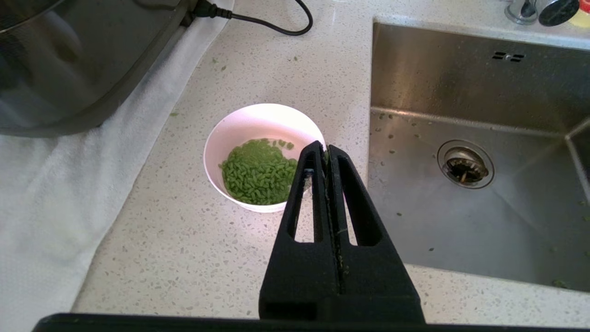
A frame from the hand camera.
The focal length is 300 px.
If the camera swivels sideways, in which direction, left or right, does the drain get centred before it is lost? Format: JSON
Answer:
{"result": "right"}
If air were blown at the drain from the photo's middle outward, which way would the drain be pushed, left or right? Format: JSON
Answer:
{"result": "right"}
